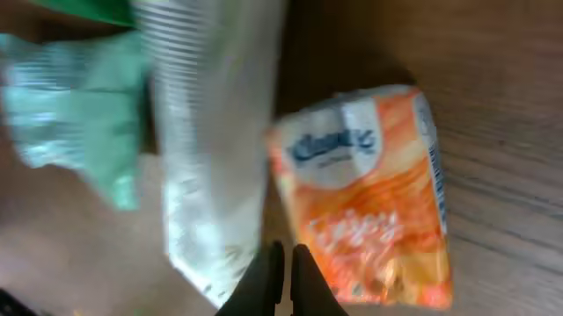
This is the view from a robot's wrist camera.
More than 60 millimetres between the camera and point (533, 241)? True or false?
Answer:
True
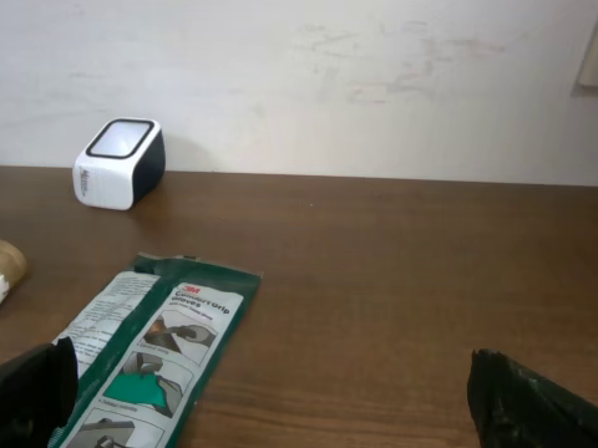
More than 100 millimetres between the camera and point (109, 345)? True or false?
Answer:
True
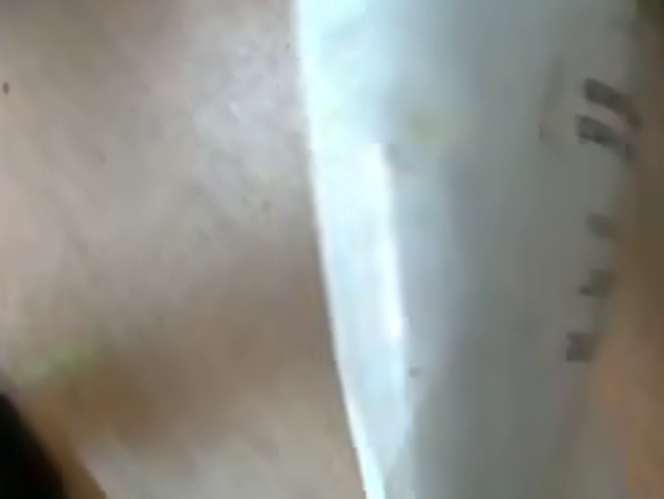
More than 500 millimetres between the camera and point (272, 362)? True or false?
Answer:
False
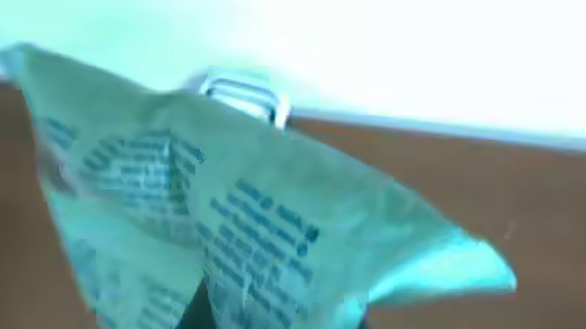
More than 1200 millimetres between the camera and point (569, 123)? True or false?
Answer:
False
